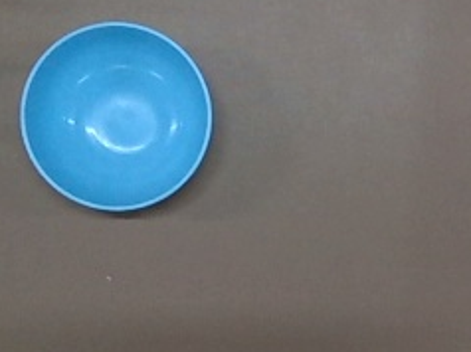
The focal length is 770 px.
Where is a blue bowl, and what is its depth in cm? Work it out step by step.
Pixel: (115, 99)
Opposite edges: (22, 116), (210, 116)
Size in the image = 210 - 22 = 188 px
True size ≈ 13.4 cm
Distance from the camera = focal length * true size / size in the image = 770 * 13.4 / 188 = 54.9 cm
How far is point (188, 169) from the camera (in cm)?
56.2
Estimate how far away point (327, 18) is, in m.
0.61
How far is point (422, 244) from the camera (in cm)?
61.8
